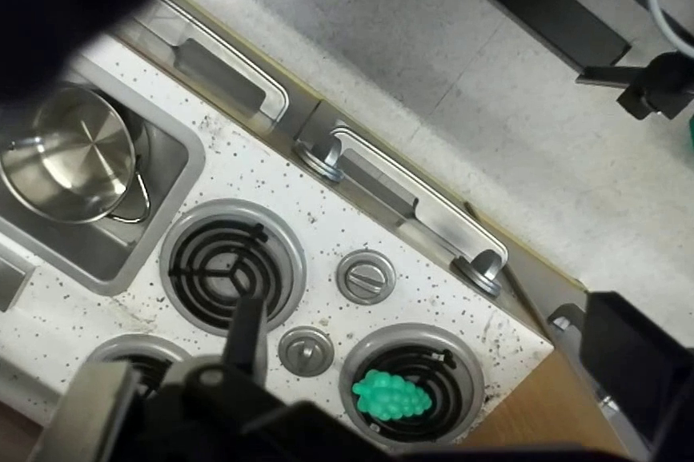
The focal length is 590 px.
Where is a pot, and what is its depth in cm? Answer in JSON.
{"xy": [66, 155], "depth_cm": 55.4}
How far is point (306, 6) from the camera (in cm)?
101.6
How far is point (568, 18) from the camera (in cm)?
94.5
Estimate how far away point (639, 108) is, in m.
0.390
